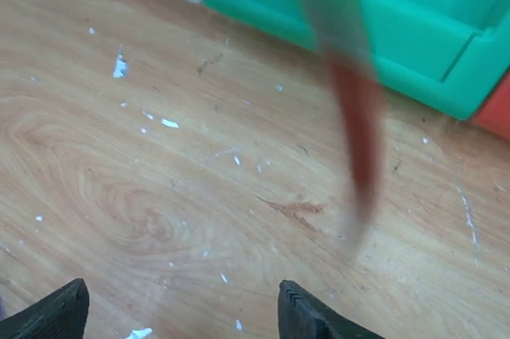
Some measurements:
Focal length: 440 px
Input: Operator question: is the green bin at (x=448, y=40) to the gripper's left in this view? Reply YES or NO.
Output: NO
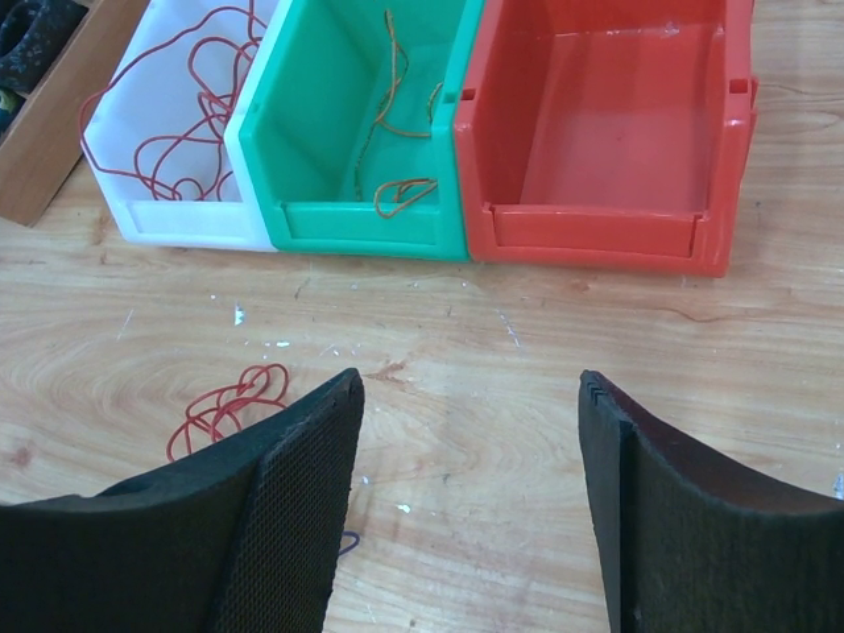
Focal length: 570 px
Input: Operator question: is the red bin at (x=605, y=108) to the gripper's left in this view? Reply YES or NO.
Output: NO
